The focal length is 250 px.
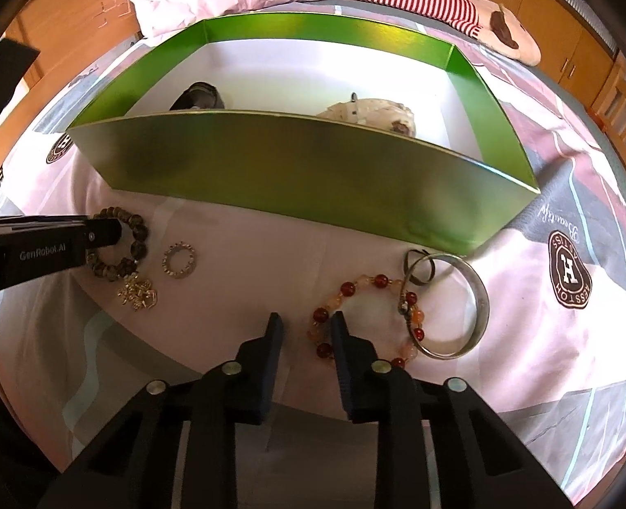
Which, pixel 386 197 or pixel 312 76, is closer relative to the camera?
pixel 386 197

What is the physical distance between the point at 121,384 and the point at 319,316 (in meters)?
0.127

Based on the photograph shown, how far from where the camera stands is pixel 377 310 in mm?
129

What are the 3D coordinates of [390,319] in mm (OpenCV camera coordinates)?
(41, 34, 127)

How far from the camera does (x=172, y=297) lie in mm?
127

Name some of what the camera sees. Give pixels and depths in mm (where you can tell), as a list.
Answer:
- little gold trinket (138, 295): 125 mm
- silver bangle (480, 300)
- small dark ring (419, 268)

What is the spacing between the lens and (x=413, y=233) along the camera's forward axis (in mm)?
136

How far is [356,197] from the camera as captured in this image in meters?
0.119

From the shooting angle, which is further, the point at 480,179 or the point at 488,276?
the point at 488,276

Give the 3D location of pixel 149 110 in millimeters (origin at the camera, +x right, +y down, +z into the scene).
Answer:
(-150, -135, 170)

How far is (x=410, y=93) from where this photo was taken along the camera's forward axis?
21.9 centimetres

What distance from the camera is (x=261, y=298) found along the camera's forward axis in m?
0.130

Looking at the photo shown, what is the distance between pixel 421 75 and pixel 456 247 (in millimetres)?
202

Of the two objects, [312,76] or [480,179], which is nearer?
[480,179]

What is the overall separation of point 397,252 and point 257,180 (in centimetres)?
8.8

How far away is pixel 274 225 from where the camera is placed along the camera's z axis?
14.7cm

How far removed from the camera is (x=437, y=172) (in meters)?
0.090

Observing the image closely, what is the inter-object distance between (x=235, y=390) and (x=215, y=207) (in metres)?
0.116
